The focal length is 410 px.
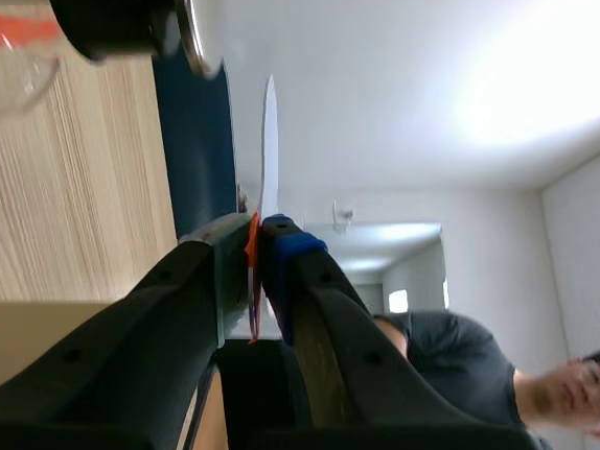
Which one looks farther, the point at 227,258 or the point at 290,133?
the point at 290,133

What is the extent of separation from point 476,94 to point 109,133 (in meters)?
1.828

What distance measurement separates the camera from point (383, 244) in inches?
124.64

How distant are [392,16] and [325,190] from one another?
1674mm

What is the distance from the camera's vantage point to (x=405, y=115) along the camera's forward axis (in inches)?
79.22

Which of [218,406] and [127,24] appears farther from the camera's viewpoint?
[218,406]

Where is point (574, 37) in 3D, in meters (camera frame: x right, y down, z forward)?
(1.008, -0.692, 1.483)

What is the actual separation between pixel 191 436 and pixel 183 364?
626 millimetres

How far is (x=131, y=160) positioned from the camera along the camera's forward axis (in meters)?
0.425

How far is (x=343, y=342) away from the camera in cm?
6.9

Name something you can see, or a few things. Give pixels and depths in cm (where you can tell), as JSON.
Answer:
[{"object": "cap", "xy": [124, 15], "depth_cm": 10.9}, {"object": "person", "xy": [479, 380]}, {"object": "disc", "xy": [268, 144]}]

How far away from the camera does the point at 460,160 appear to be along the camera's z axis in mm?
2495

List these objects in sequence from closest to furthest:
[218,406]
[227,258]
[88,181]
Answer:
[227,258] → [88,181] → [218,406]

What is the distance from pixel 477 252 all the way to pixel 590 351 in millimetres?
871

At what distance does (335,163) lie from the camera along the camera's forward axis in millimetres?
2558

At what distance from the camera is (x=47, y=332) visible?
181mm

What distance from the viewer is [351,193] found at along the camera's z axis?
301.7cm

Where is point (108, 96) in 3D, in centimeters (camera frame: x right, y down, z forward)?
(-17.9, -12.0, 37.6)
